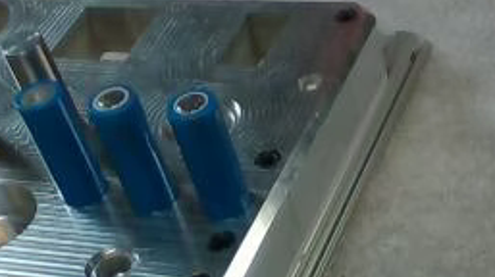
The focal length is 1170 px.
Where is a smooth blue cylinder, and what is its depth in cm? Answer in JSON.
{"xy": [195, 112], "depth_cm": 39.6}
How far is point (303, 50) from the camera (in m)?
0.49
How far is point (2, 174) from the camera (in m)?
0.47
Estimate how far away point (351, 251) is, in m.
0.49
